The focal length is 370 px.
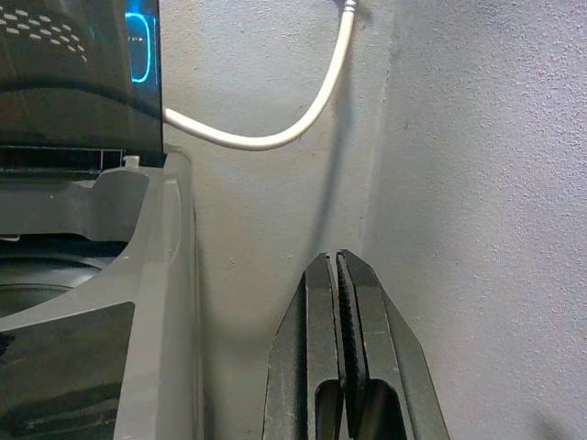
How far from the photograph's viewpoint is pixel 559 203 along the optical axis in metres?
0.359

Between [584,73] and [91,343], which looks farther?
[584,73]

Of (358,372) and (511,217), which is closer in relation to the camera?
(358,372)

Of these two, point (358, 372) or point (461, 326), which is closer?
point (358, 372)

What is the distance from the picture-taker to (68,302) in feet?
0.670

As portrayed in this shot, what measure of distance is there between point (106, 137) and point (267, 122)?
0.286 meters

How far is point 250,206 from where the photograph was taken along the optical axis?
70.5 centimetres

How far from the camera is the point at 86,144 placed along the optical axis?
437 millimetres

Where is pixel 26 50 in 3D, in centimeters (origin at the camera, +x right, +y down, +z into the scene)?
(-28.4, -17.8, 39.8)

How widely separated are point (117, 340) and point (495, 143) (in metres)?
0.433

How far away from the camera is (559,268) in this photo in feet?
1.177

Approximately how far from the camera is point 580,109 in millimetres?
339

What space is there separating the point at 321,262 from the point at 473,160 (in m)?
0.437

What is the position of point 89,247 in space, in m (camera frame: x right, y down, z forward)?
(-0.251, 0.038, 0.461)

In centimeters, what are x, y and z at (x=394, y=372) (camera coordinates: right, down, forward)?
(1.9, 2.9, 6.9)

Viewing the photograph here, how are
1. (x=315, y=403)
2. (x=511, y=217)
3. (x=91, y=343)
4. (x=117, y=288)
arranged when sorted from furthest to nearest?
(x=511, y=217), (x=117, y=288), (x=91, y=343), (x=315, y=403)

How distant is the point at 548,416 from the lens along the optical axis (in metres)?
0.373

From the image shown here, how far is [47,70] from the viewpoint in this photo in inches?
16.01

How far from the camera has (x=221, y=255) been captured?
2.380ft

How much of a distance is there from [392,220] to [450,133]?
205 millimetres

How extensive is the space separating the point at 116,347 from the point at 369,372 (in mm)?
156

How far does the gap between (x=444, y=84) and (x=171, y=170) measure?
388mm

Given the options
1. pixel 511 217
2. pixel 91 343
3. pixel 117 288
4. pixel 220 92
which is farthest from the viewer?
pixel 220 92
